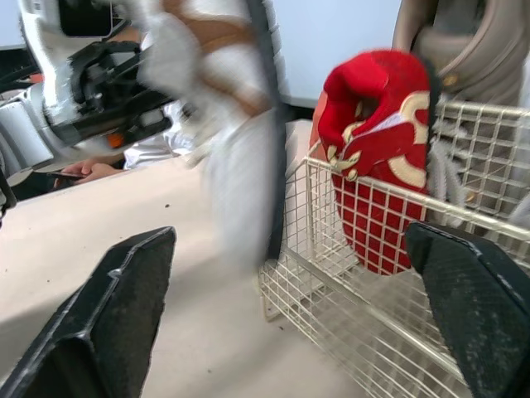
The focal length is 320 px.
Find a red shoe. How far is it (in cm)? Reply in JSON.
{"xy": [376, 158], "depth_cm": 20.4}
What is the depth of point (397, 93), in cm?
19.2
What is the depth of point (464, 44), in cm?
21.1
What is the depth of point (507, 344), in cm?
6.1
